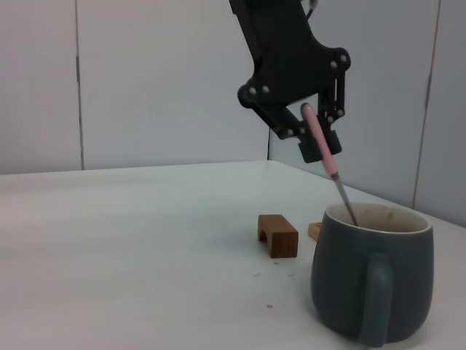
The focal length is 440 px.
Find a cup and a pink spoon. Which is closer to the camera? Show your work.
Cup: at (348, 291), depth ≈ 32.0 cm
Pink spoon: at (320, 144), depth ≈ 35.6 cm
Compare the depths: 32.0 < 35.6
Closer to the camera: cup
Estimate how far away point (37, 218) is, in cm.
56.2
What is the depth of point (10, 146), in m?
0.786
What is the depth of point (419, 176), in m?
0.691
